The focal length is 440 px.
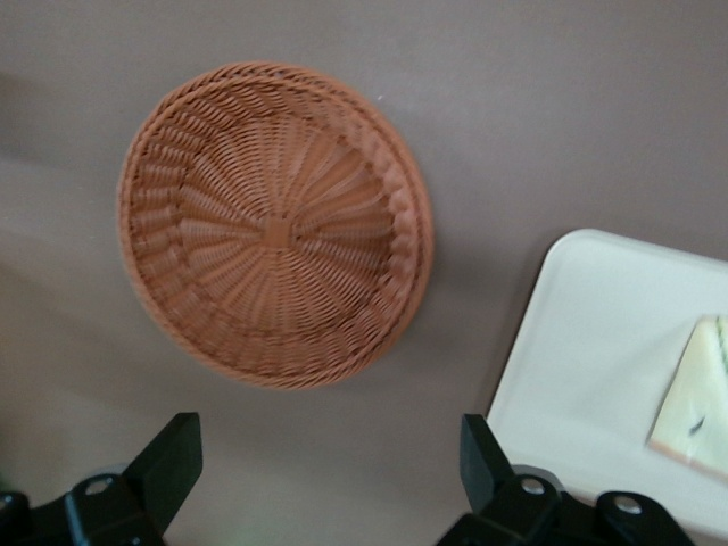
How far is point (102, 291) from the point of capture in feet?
1.620

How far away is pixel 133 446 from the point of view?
0.545 metres

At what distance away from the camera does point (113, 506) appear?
98 mm

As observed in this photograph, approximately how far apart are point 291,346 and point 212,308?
93mm

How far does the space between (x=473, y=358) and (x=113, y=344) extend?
1.340 feet

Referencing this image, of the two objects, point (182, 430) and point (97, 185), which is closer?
point (182, 430)

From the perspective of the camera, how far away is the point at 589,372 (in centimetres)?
43.5

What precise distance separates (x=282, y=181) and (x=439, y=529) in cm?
42.8

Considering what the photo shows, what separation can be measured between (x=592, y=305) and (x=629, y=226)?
7.9cm

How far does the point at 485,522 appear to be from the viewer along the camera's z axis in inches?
3.37

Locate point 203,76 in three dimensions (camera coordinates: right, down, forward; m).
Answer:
(-0.135, -0.167, 0.361)

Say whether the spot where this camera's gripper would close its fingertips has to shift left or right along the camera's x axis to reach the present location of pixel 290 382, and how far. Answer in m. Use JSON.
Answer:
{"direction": "left", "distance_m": 0.062}

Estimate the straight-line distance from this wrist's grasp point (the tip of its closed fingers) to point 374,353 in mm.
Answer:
240

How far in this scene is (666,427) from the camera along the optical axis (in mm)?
438

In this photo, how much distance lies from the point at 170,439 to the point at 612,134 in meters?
0.408

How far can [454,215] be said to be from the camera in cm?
41.6

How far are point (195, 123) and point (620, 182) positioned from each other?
383 mm

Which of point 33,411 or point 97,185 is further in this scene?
point 33,411

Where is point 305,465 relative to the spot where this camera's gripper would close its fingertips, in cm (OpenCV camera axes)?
(-6.0, 16.7, 35.2)

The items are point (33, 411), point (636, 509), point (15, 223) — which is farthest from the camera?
point (33, 411)

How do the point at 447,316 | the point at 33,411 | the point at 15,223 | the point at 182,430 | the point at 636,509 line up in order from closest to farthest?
the point at 636,509, the point at 182,430, the point at 447,316, the point at 15,223, the point at 33,411

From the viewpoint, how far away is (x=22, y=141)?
461 millimetres

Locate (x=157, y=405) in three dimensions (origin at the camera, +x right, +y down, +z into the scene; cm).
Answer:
(-25.0, 15.1, 52.3)

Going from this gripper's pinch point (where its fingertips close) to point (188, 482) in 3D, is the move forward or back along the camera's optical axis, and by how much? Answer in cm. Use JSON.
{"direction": "back", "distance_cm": 2.4}

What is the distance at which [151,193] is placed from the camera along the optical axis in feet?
1.370

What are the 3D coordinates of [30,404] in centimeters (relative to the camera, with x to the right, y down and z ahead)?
(-42.2, 15.7, 55.0)
